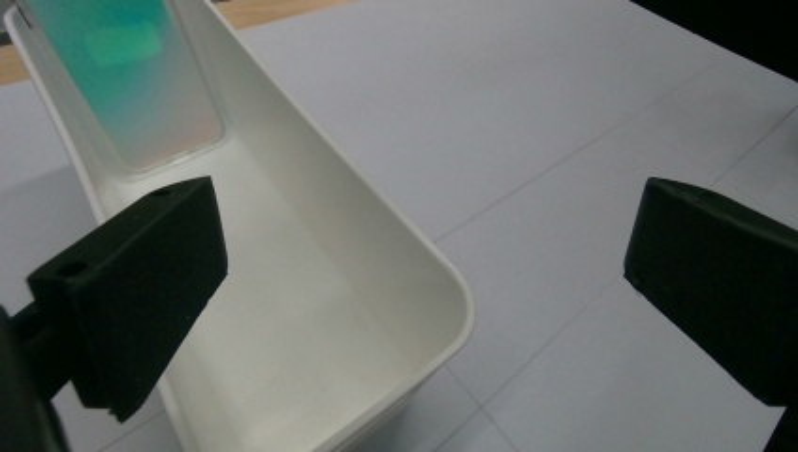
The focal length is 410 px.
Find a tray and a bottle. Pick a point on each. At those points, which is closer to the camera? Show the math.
Tray: pixel (311, 311), depth: about 23.2 cm
Bottle: pixel (142, 76), depth: about 26.1 cm
Comparison: 23.2 < 26.1
Answer: tray
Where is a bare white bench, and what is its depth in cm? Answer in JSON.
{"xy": [565, 142], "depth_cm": 35.4}
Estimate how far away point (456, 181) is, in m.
0.31
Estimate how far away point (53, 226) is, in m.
0.24
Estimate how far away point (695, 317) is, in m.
0.07
